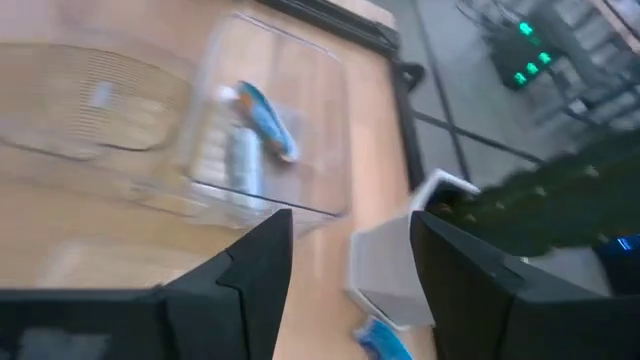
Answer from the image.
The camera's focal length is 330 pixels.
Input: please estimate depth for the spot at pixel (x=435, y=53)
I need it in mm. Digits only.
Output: 2807
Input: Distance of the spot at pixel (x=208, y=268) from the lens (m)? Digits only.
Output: 0.068
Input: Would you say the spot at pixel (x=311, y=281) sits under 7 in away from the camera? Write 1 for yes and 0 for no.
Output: 0
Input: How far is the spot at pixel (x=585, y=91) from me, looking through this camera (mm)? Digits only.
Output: 2767
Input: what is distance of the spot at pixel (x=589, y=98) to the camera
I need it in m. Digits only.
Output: 3.114
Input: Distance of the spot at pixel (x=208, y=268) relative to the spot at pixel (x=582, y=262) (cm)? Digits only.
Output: 281.5
